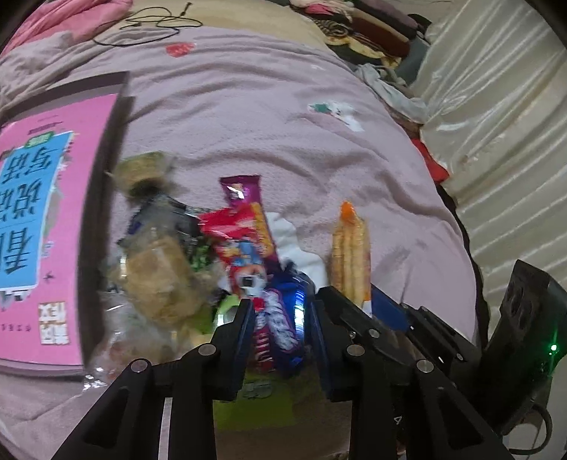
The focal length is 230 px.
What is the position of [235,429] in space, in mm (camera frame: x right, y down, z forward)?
(-28, 114, 93)

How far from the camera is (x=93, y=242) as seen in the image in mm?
123

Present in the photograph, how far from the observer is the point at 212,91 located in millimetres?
243

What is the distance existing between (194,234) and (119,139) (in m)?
0.149

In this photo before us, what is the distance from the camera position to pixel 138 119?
19.3cm

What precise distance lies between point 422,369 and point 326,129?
0.269 meters

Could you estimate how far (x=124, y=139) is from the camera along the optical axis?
0.580 feet

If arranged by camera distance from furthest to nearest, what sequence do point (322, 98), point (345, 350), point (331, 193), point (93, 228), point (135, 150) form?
point (322, 98)
point (331, 193)
point (135, 150)
point (93, 228)
point (345, 350)

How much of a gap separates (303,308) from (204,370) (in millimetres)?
54

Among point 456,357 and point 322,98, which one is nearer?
point 456,357

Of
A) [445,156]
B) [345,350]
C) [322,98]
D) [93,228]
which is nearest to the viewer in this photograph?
[345,350]

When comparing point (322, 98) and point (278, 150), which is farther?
point (322, 98)

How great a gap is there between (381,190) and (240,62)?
0.292 m

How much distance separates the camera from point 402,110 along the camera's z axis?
103.3cm

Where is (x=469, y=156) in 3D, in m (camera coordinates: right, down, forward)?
(1.106, -0.467, 0.989)

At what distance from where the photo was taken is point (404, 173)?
283 mm

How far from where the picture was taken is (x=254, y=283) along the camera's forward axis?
13.1 cm

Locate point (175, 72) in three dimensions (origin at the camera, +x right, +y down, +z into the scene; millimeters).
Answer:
(-146, -219, 234)

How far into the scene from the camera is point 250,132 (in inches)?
8.72

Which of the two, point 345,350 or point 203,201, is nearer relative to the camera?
point 345,350

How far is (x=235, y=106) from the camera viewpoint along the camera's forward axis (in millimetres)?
243

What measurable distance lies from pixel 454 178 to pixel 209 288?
1518 mm

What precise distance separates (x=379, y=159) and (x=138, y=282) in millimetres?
275
